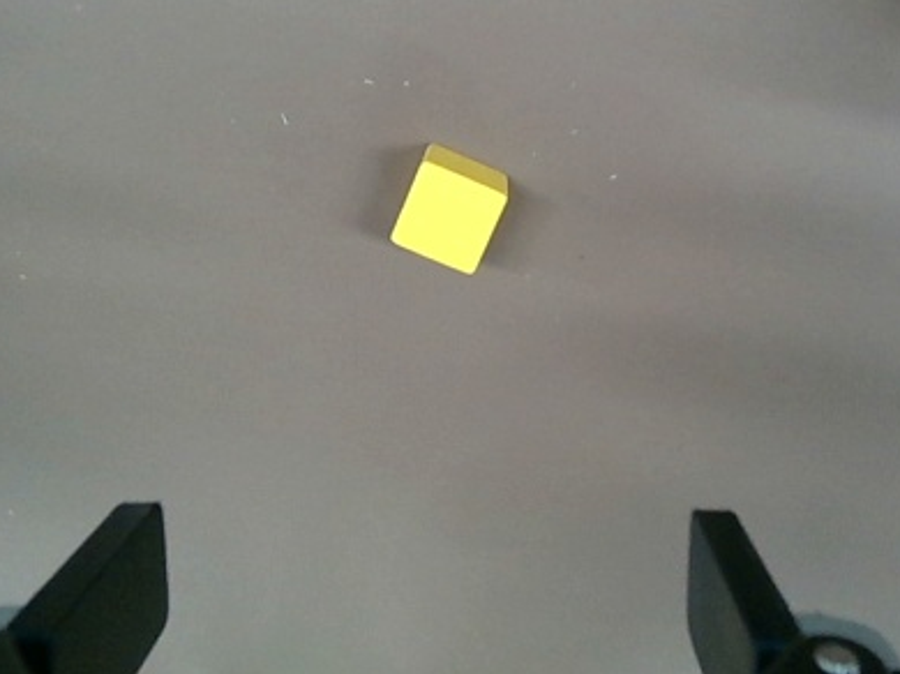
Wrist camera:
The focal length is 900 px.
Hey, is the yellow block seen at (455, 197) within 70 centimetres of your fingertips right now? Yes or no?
Yes
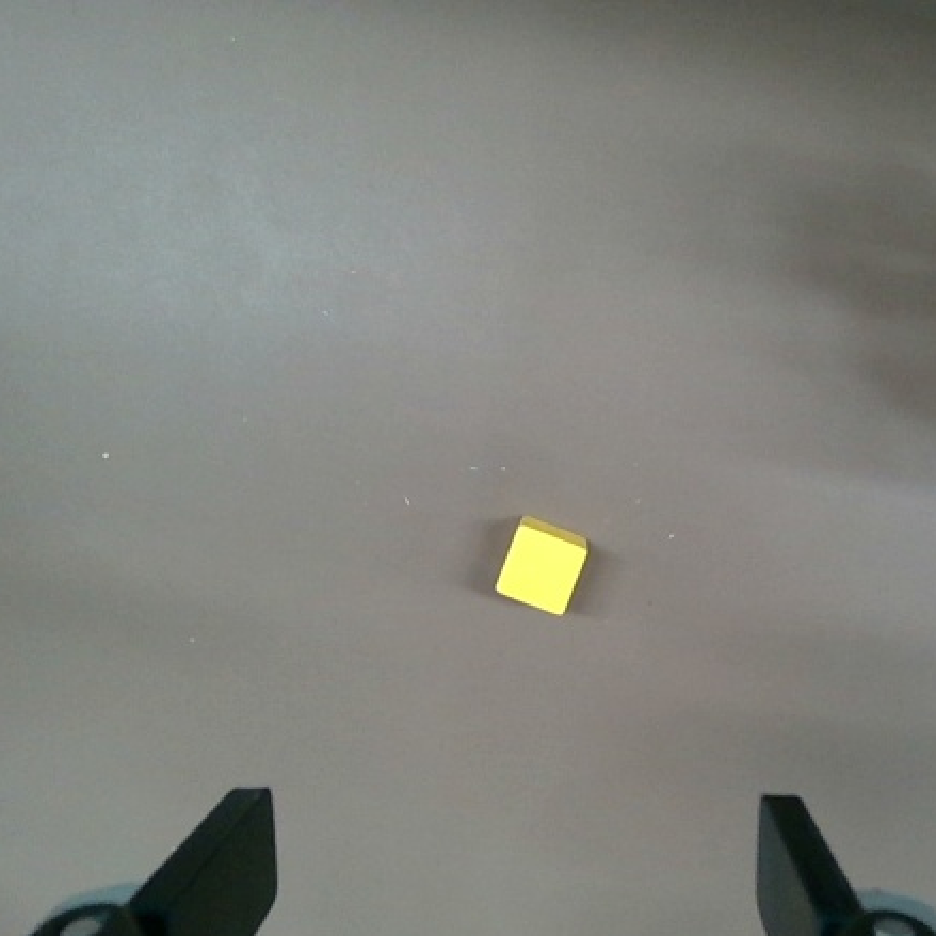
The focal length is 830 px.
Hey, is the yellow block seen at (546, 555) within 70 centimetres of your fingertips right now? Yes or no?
Yes
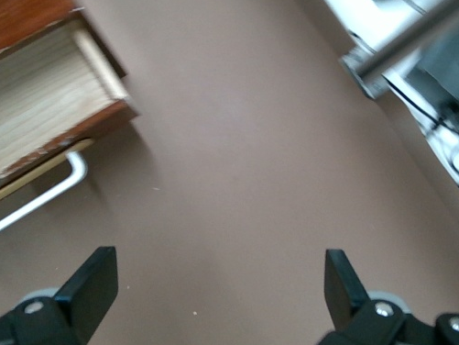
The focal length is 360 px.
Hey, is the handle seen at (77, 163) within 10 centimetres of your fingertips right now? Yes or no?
No
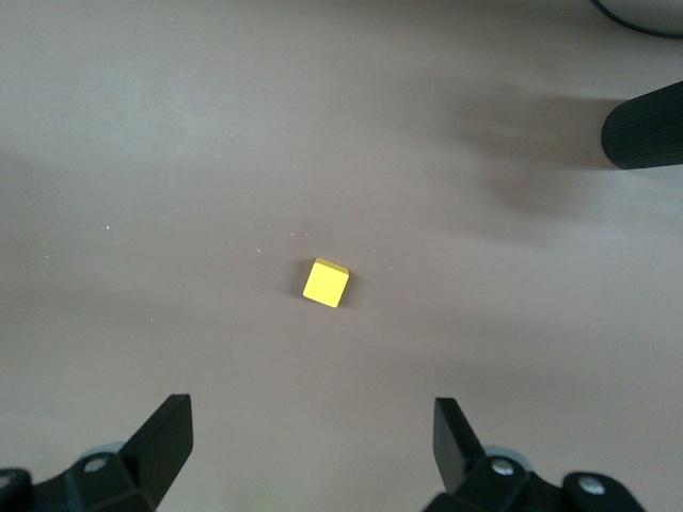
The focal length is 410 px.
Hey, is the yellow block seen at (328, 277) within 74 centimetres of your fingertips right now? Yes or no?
Yes
